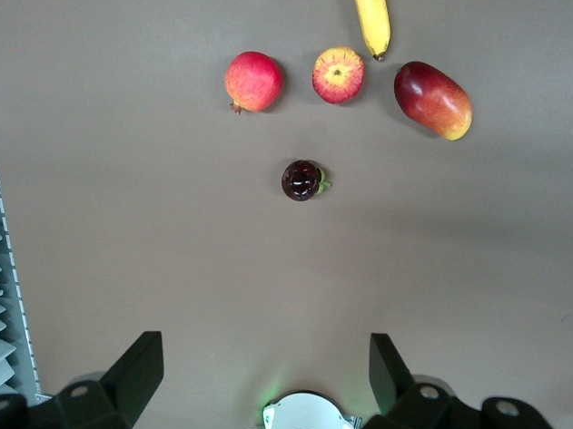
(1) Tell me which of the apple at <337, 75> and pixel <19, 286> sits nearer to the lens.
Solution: The apple at <337, 75>.
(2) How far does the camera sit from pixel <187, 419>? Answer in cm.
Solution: 80.3 centimeters.
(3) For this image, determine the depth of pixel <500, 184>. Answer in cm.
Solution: 52.2 centimeters.
